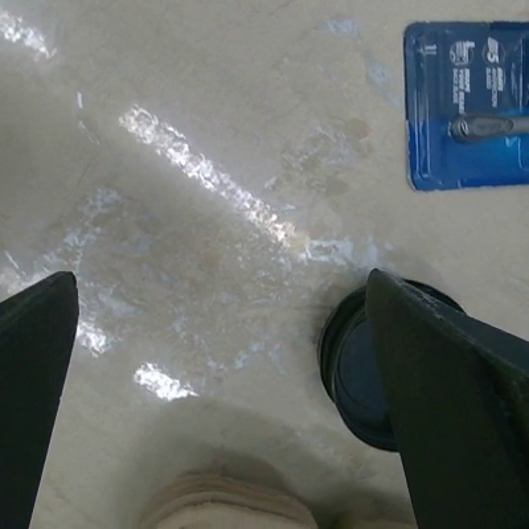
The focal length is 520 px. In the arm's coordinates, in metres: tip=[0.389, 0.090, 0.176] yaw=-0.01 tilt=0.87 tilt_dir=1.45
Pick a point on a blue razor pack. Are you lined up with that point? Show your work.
Blue razor pack: pixel (520, 103)
Spot straight below the gripper: (187, 246)
Offset right in the image: about 0.209 m
Offset up in the image: about 0.089 m
Image right, in the arm's axes = (cos(yaw), sin(yaw)) = (cos(-0.01), sin(-0.01)) = (1.000, -0.010)
Image up, in the arm's axes = (-sin(yaw), cos(yaw)) = (0.010, 1.000)
Move = offset right * image right + offset up * image up = 0.209 * (1.000, -0.010) + 0.089 * (0.010, 1.000) = (0.210, 0.087) m
Goal = tip + move = (0.389, 0.090) + (0.210, 0.087) = (0.599, 0.177) m
Distance to move = sqrt(0.210^2 + 0.087^2) = 0.227 m
Lined up (within 0.02 m)? 0.227 >= 0.02, so no
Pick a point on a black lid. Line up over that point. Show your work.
Black lid: pixel (359, 364)
Spot straight below the gripper: (187, 246)
Offset right in the image: about 0.095 m
Offset up in the image: about -0.065 m
Image right, in the arm's axes = (cos(yaw), sin(yaw)) = (cos(-0.01), sin(-0.01)) = (1.000, -0.010)
Image up, in the arm's axes = (-sin(yaw), cos(yaw)) = (0.010, 1.000)
Move = offset right * image right + offset up * image up = 0.095 * (1.000, -0.010) + (-0.065) * (0.010, 1.000) = (0.094, -0.066) m
Goal = tip + move = (0.389, 0.090) + (0.094, -0.066) = (0.483, 0.024) m
Distance to move = sqrt(0.094^2 + (-0.066)^2) = 0.115 m
Lined up before moving (within 0.02 m)? 0.115 >= 0.02, so no
